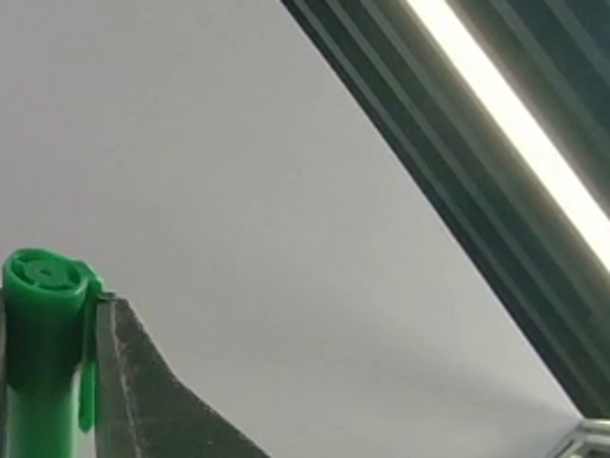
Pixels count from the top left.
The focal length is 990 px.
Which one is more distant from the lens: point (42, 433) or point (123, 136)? point (123, 136)
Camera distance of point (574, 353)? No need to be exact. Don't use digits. three thousand four hundred nine millimetres
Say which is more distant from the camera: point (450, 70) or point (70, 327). point (450, 70)
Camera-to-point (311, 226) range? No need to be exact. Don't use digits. nine hundred fifty-one millimetres
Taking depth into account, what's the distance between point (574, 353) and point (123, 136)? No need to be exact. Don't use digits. two thousand seven hundred forty-three millimetres
